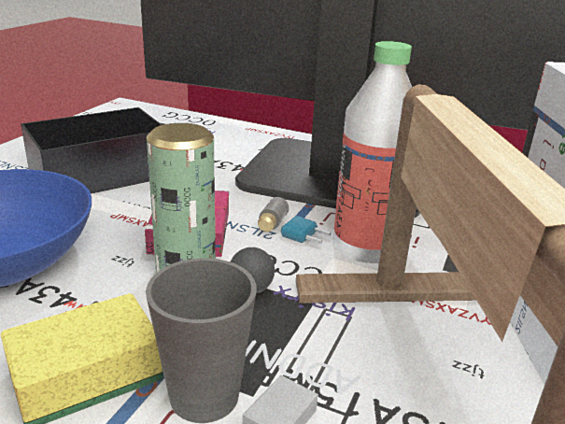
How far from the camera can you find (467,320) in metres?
0.470

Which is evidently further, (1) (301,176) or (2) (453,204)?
(1) (301,176)

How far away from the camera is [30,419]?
0.349 meters

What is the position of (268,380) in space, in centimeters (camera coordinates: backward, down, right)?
(-40.0, 11.9, -1.0)

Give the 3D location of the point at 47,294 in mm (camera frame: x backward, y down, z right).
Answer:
(-474, 69, -197)

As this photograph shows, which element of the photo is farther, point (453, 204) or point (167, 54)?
point (167, 54)

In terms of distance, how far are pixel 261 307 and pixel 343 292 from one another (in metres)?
0.069

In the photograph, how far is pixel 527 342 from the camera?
0.437 metres

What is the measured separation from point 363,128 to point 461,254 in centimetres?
20.6

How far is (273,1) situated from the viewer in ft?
2.081

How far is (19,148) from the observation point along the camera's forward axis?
2.447 ft

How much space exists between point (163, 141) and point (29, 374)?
18.6 centimetres

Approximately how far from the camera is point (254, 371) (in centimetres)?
40.7

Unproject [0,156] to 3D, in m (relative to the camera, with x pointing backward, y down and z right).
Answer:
(-0.722, -0.071, -0.360)

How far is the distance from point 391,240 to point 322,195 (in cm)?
18.8

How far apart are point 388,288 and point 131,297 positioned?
21.2cm

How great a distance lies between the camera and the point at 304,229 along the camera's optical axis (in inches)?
22.20

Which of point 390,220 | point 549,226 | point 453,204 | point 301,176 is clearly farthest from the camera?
point 301,176

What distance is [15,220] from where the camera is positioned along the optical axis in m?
0.555

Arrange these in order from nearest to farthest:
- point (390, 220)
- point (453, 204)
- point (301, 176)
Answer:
1. point (453, 204)
2. point (390, 220)
3. point (301, 176)

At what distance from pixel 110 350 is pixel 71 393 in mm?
35

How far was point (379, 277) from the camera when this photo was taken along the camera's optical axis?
48.6cm
